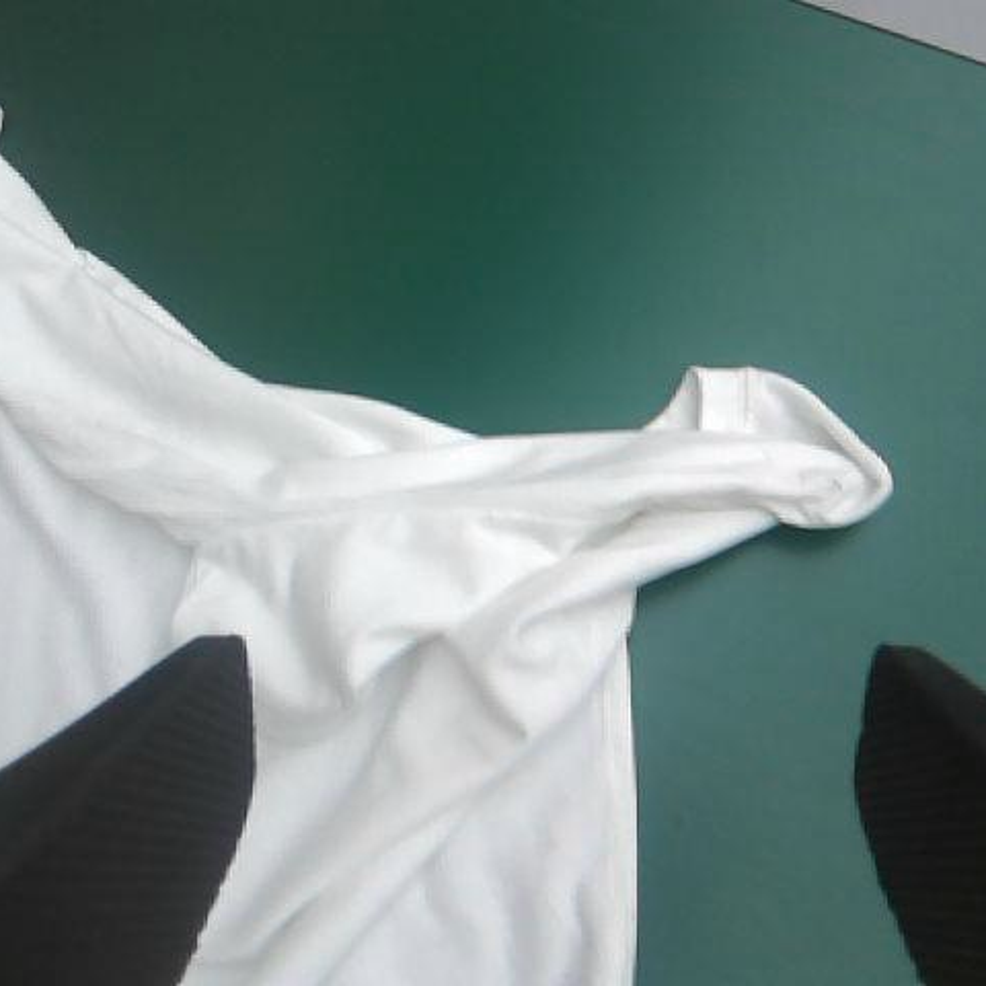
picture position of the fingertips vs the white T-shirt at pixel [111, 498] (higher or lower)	lower
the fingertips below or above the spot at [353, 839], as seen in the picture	above
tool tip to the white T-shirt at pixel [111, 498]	34.9cm
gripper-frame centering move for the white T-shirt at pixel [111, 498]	18.1cm to the left, 9.6cm down
